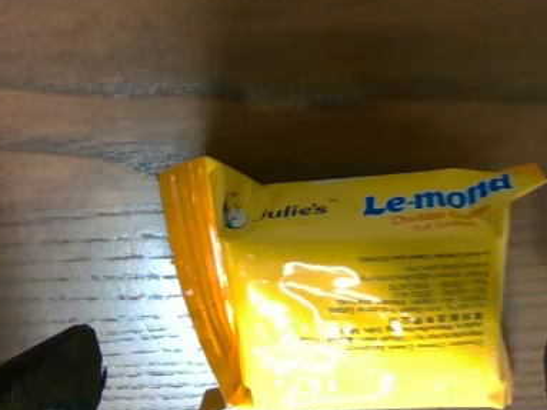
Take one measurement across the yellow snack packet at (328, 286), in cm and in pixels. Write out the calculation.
True span ≈ 6.5 cm
Edge pixels: (181, 283), (502, 290)
Span in pixels = √((502 − 181)² + (290 − 283)²) = 321 px
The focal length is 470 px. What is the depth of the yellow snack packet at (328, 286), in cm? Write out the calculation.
Distance from the camera = focal length × true span ÷ span in pixels = 470 × 6.5 ÷ 321 = 9.5 cm
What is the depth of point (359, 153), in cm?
10.8
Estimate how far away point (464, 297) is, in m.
0.09
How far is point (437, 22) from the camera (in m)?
0.10
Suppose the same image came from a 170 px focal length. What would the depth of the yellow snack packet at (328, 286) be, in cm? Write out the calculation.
Distance from the camera = focal length × true span ÷ span in pixels = 170 × 6.5 ÷ 321 = 3.4 cm
